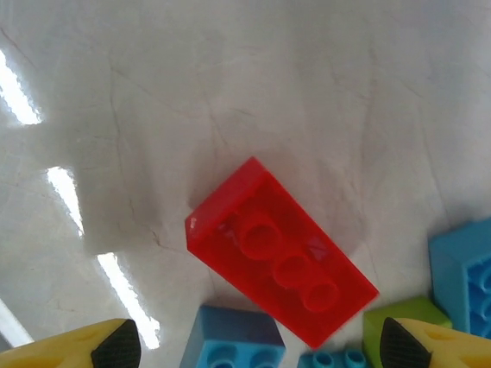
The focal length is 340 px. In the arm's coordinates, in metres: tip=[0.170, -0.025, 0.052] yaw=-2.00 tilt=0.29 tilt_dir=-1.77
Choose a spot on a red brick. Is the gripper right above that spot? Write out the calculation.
Red brick: at (280, 259)
Spot straight below the gripper: (244, 298)
Offset right in the picture ~ 0.012 m
Offset up in the picture ~ 0.013 m
Picture right, in the arm's axes = (cos(yaw), sin(yaw)) = (cos(-2.00), sin(-2.00)) = (-0.416, -0.909)
Picture up, in the arm's axes = (-sin(yaw), cos(yaw)) = (0.909, -0.416)
Move = offset right * picture right + offset up * picture up = 0.012 * (-0.416, -0.909) + 0.013 * (0.909, -0.416) = (0.007, -0.016) m
Target = tip + move = (0.170, -0.025) + (0.007, -0.016) = (0.177, -0.041) m
Distance to move = sqrt(0.007**2 + (-0.016)**2) = 0.017 m
Lined up (within 0.02 m)? 0.017 < 0.02, so yes
